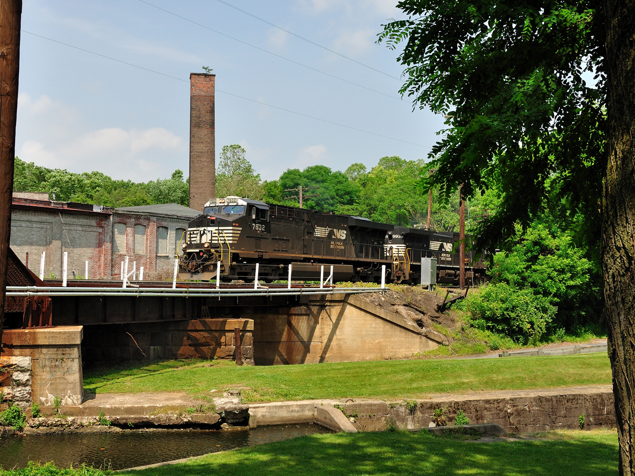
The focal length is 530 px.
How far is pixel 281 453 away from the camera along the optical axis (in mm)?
9131

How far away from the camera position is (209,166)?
48.2 meters

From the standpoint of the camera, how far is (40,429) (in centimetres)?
1261

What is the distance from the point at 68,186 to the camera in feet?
246

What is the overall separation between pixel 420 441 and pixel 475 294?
22.6 metres

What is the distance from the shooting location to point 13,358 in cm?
1293

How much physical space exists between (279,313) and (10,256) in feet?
44.8

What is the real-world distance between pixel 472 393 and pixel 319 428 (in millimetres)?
4586

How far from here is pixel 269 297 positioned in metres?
23.3

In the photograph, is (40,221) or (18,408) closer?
(18,408)

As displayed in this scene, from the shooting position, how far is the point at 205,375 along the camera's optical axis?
16360mm

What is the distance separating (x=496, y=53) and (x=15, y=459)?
38.6 feet

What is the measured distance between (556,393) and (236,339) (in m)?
11.1

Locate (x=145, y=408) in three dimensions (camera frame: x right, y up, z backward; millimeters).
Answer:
(-4256, -4229, -13145)

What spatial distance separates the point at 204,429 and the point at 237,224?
11788 millimetres

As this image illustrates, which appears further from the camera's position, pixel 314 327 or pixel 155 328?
pixel 314 327

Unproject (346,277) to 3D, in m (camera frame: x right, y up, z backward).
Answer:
(1.66, -2.30, -30.85)

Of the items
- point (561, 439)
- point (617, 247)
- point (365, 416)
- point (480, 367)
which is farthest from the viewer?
point (480, 367)

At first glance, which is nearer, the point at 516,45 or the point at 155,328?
the point at 516,45

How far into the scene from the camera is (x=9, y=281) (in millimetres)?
13174

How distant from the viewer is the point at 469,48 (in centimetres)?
872

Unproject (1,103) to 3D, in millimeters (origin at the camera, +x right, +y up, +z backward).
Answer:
(-3274, 1393, -5480)

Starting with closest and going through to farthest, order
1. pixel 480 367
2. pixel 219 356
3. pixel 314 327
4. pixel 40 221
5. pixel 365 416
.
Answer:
pixel 365 416 < pixel 480 367 < pixel 219 356 < pixel 314 327 < pixel 40 221
